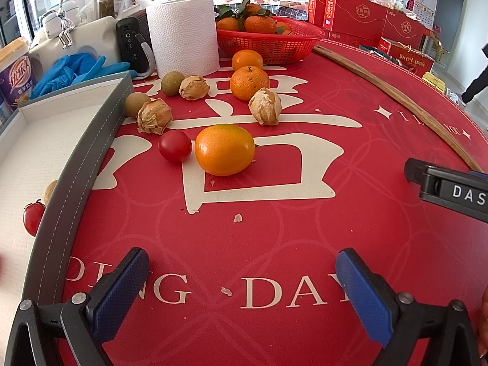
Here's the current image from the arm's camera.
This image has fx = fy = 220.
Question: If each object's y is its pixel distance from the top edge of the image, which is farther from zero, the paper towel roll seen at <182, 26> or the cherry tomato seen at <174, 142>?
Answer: the cherry tomato

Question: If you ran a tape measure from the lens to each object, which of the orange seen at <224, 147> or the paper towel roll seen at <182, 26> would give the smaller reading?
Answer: the orange

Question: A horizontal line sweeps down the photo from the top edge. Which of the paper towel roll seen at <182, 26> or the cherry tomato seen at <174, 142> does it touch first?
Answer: the paper towel roll

